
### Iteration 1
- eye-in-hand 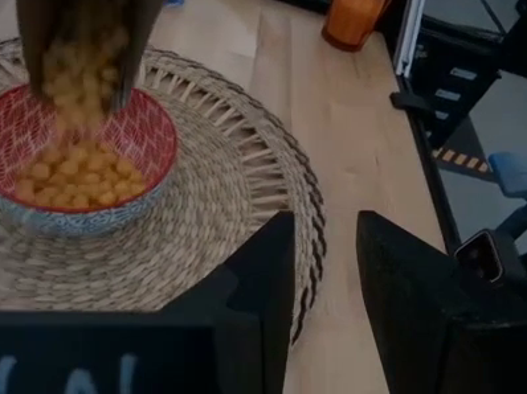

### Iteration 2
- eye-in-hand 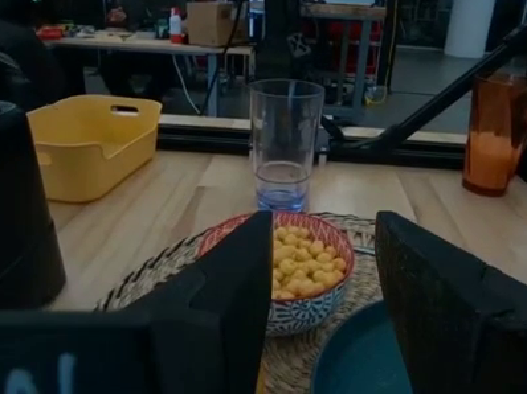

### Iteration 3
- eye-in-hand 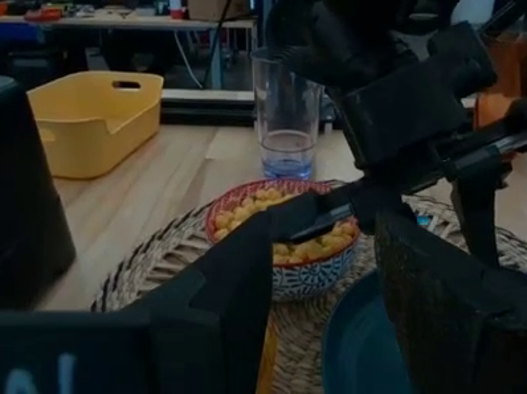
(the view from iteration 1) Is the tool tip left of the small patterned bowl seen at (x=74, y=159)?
Nope

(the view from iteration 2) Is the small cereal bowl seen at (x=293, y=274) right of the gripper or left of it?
left

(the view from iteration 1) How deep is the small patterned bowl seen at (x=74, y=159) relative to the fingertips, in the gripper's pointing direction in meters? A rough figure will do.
0.15

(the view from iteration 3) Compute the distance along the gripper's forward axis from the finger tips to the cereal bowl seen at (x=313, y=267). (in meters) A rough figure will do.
0.14

